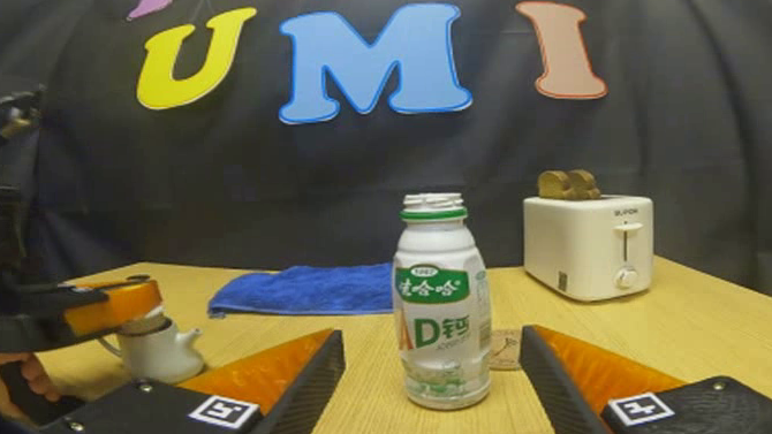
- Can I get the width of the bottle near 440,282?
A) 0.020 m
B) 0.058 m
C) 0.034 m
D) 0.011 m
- B) 0.058 m
